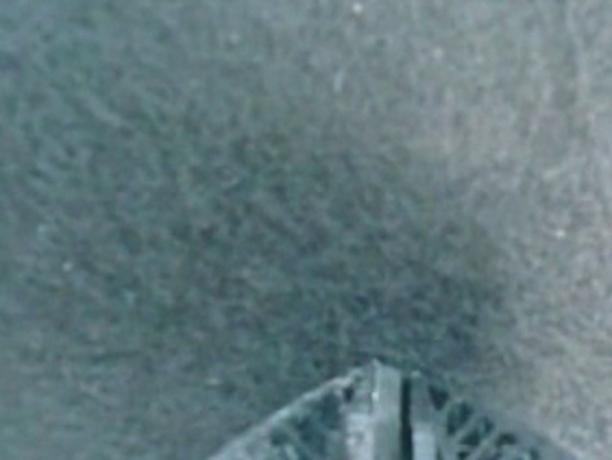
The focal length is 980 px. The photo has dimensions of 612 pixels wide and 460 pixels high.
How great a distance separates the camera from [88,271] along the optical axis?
15.0cm

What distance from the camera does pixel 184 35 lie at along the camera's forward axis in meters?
0.14

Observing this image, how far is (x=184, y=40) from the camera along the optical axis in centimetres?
14.5

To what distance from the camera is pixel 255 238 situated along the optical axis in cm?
14.6

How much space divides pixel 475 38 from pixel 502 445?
0.06 metres

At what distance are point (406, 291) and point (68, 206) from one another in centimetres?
5.0

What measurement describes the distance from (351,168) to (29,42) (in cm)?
4.8

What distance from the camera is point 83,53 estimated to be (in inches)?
5.79

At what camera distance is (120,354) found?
0.15m

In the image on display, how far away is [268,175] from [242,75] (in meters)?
0.01

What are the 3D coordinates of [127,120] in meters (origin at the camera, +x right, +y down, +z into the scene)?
(-0.025, -0.016, 0.147)

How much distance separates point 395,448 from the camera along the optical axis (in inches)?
5.09

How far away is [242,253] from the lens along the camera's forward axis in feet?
0.48

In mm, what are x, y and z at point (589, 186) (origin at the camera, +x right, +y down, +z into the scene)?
(41, -6, 138)

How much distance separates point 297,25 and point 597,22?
1.69 inches

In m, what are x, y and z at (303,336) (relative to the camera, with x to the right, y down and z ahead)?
(0.000, 0.016, 0.147)

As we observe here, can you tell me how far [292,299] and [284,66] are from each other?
34 mm

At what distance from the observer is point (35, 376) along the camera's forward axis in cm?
15.3
